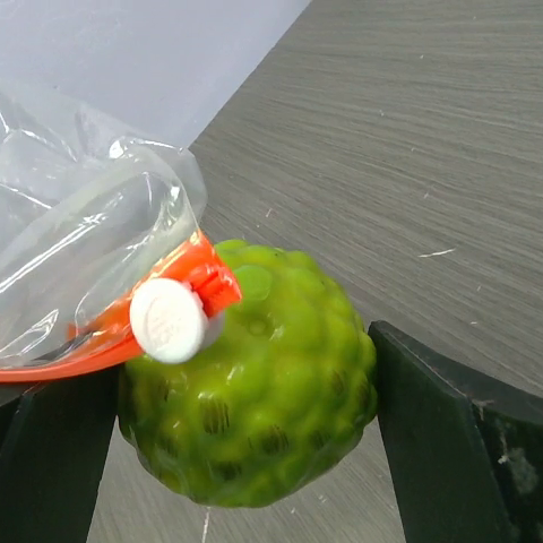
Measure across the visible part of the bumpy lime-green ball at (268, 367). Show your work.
True size ≈ 6.8 cm
Edges: (175, 491), (334, 282)
Apparent size = √((334 − 175)² + (491 − 282)²) = 263 px
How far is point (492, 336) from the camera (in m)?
0.269
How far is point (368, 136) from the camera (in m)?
0.423
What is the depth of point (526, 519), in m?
0.067
